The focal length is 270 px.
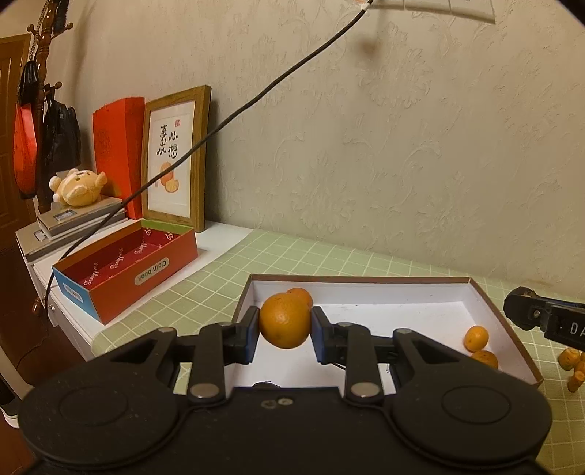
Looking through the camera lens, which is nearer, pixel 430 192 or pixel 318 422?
pixel 318 422

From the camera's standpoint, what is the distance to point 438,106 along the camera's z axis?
14.82 inches

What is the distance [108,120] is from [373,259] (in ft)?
2.703

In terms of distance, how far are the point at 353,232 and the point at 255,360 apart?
348mm

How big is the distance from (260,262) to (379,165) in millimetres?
282

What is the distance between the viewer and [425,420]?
4.5cm

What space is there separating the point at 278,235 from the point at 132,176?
0.476 metres

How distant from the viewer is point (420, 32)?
0.327m

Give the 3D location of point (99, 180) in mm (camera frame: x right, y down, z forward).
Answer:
(-573, -204, 672)

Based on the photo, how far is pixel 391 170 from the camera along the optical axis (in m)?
0.465

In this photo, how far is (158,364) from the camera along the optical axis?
70 mm

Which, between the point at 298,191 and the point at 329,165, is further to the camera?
the point at 298,191

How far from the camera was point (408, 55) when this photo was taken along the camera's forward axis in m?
0.359

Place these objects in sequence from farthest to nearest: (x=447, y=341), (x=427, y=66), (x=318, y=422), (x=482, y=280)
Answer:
(x=482, y=280) → (x=427, y=66) → (x=447, y=341) → (x=318, y=422)

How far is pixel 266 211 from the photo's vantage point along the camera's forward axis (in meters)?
0.624

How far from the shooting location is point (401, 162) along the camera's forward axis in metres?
0.449

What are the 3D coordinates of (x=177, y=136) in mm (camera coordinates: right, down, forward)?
(-271, -272, 593)
